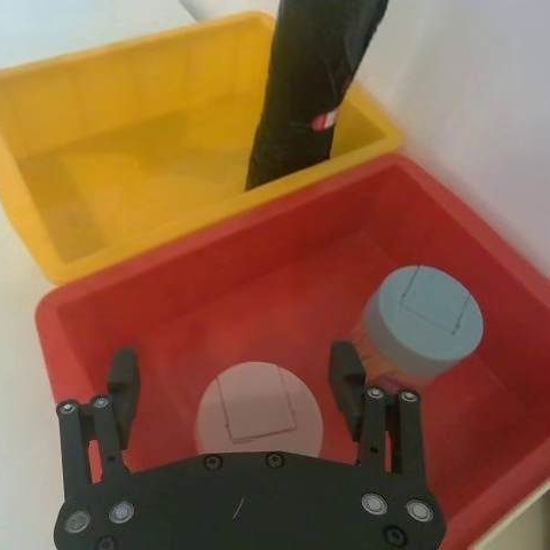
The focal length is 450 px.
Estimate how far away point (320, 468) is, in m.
0.111
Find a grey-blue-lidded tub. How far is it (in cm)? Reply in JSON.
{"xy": [421, 322], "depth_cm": 20.4}
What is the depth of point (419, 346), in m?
0.198
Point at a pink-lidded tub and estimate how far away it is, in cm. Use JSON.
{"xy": [259, 416], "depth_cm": 17.6}
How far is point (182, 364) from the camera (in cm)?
26.8
